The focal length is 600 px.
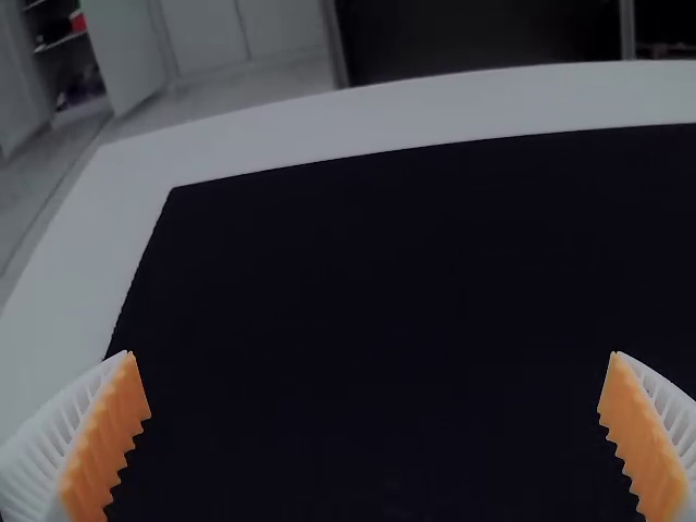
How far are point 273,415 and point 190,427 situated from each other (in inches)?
2.57

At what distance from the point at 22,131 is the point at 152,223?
339.5cm

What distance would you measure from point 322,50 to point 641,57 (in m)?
1.796

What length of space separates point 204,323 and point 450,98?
0.492 metres

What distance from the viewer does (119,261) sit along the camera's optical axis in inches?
24.50

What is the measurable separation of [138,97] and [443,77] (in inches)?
109.97

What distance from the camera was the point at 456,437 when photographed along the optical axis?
0.378 m

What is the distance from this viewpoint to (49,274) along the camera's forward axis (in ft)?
2.076

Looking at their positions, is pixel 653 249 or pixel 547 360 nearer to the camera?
pixel 547 360

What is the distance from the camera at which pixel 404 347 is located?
44.7 centimetres

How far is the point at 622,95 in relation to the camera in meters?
0.762

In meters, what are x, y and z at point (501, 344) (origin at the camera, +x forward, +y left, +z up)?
(0.435, -0.090, -0.053)

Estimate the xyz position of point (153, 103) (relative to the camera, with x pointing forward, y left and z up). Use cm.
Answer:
(325.0, 136.0, 101.2)

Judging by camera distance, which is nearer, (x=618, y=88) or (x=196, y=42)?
(x=618, y=88)

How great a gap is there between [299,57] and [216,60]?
0.502 metres

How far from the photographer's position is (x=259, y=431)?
40.3cm

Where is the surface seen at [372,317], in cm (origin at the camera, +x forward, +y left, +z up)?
(47.8, 0.6, -3.6)

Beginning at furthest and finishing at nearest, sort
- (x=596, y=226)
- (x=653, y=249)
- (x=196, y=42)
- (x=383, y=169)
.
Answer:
(x=196, y=42) → (x=383, y=169) → (x=596, y=226) → (x=653, y=249)

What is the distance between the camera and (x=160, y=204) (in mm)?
705

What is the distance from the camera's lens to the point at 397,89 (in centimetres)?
86.0

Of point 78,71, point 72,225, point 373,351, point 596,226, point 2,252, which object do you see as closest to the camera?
point 373,351

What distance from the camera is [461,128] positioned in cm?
73.0

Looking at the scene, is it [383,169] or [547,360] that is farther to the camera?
[383,169]
